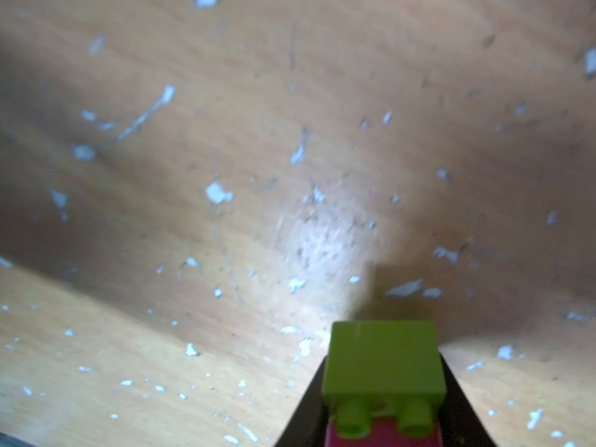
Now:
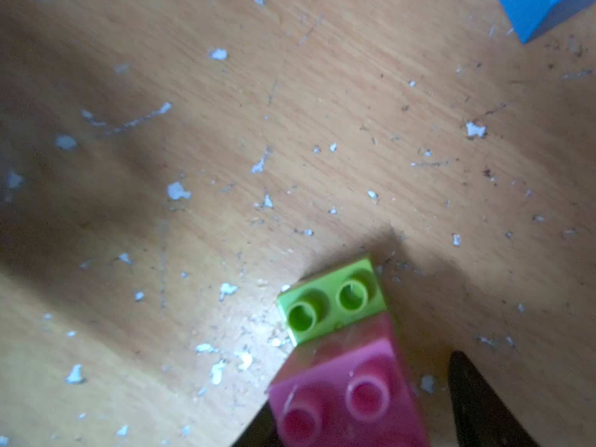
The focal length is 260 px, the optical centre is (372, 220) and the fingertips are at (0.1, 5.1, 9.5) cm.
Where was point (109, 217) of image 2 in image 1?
[162, 227]
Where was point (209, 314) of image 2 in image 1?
[285, 304]
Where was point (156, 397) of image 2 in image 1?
[260, 364]
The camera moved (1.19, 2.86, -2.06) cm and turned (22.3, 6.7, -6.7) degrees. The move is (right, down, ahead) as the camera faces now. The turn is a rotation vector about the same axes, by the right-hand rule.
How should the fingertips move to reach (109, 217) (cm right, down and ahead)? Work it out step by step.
Same point in image 1: (162, 227)
Lens distortion: small
With the camera's turn undone = (162, 227) rotated by (-22.3, -6.7, 6.7) degrees = (81, 309)
Disparity in y = 309 - 217 = 92 px
Pixels from centre = 309 - 220 = 89 px
Depth = (focal length * move down - pixels from centre * move ahead) / disparity = (260 * 2.86 - 89 * (-2.06)) / 92 = (743.6 - (-183.34)) / 92 = 926.94 / 92 = 10.1 cm
Right of the camera = (x - centre x) * depth / focal length = (109 - 372) * 10.1 / 260 = -10.2 cm
Down from the camera = (y - centre y) * depth / focal length = (217 - 220) * 10.1 / 260 = -0.1 cm
From the fingertips = (right, down, depth) - fingertips = (-10.2, -0.1, 10.1) - (0.1, 5.1, 9.5) = (-10.3, -5.2, 0.6) cm
Between the fingers? no
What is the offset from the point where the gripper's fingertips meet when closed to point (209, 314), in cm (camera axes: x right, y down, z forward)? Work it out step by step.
Same point in image 1: (285, 304)
Lens distortion: small
With the camera's turn undone = (285, 304) rotated by (-22.3, -6.7, 6.7) degrees = (203, 432)
Disparity in y = 432 - 314 = 118 px
Pixels from centre = 432 - 220 = 212 px
Depth = (focal length * move down - pixels from centre * move ahead) / disparity = (260 * 2.86 - 212 * (-2.06)) / 118 = (743.6 - (-436.72)) / 118 = 1180.32 / 118 = 10.0 cm
Right of the camera ≈ -6.3 cm
Down from the camera ≈ 3.4 cm
From the fingertips = (right, down, depth) - fingertips = (-6.3, 3.4, 10.0) - (0.1, 5.1, 9.5) = (-6.4, -1.7, 0.5) cm
Between the fingers? no
